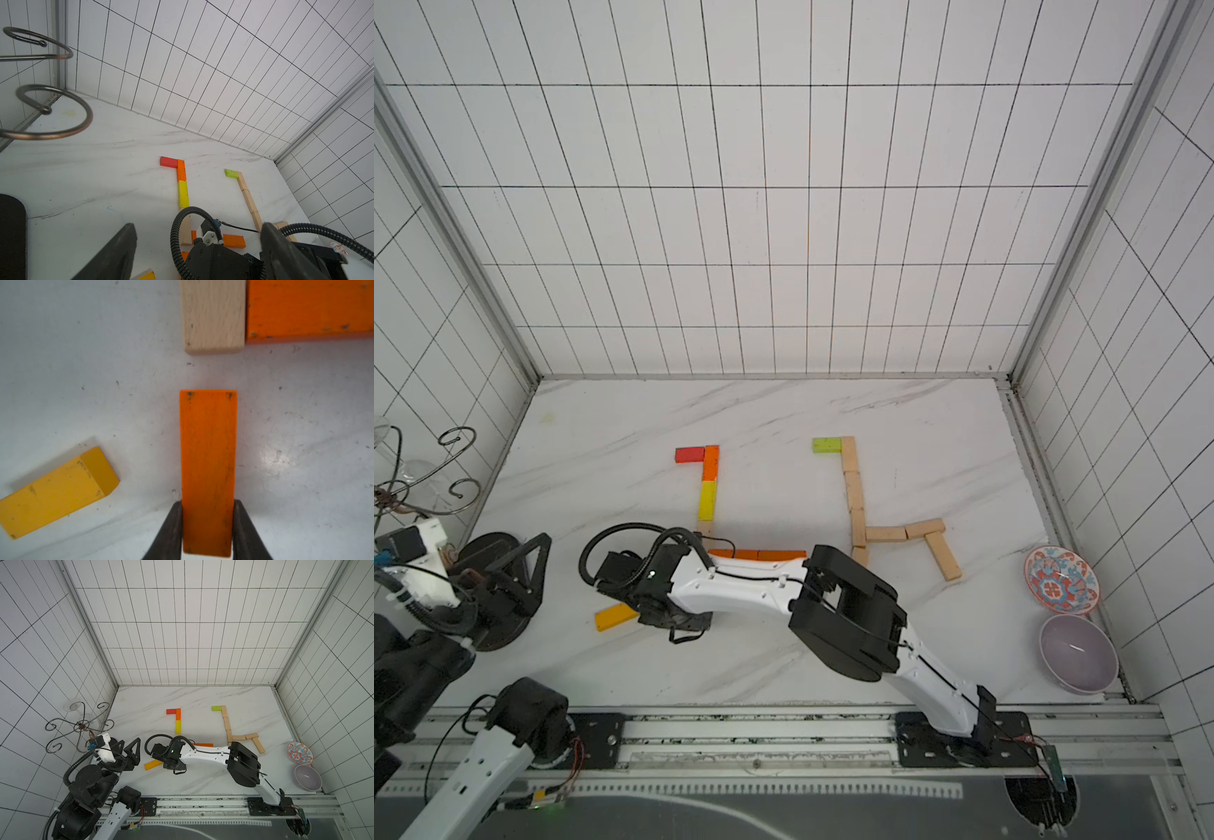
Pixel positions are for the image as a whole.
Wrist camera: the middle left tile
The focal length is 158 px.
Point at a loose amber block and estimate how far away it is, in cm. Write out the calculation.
Position in the image: (55, 492)
Edge pixels: (43, 476), (66, 515)
Span in pixels = √((66 - 43)² + (515 - 476)²) = 45 px
True span ≈ 2.8 cm
Depth = focal length · true span / span in pixels = 158 · 2.8 / 45 = 9.8 cm
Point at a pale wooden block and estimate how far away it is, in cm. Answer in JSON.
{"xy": [212, 315], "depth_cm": 7.0}
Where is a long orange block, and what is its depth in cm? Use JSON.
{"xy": [341, 306], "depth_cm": 6.6}
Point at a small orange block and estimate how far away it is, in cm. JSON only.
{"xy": [208, 469], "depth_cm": 7.9}
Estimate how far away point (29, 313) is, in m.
0.089
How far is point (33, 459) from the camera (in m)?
0.111
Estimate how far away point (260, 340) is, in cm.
7.4
